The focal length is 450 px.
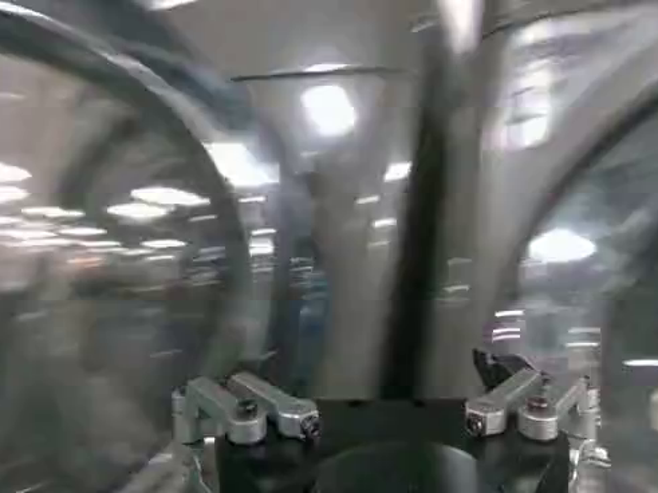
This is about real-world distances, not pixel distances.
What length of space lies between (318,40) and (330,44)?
0.73 inches

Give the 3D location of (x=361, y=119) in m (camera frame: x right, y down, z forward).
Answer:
(0.040, -0.155, 0.547)

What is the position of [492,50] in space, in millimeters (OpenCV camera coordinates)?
(181, -217, 482)

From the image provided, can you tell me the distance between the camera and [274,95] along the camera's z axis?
0.589 m

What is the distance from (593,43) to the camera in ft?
1.447

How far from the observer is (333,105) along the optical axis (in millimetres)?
565

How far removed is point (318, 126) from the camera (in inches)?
22.32

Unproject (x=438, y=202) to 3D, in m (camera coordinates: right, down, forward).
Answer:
(0.129, -0.051, 0.515)

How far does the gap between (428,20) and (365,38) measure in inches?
3.15

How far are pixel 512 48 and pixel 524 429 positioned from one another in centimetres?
44.3

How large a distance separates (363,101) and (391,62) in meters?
0.058

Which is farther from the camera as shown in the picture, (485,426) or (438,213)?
(438,213)

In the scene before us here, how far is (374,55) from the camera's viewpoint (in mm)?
546

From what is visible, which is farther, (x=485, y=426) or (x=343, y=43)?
(x=343, y=43)

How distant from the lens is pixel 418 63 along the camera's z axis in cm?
52.4

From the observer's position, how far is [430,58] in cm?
51.7

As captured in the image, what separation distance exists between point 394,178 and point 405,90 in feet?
0.354

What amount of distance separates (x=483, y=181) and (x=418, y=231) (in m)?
0.092

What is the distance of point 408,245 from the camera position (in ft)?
1.717

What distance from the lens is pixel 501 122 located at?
478mm

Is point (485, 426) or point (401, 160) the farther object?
point (401, 160)
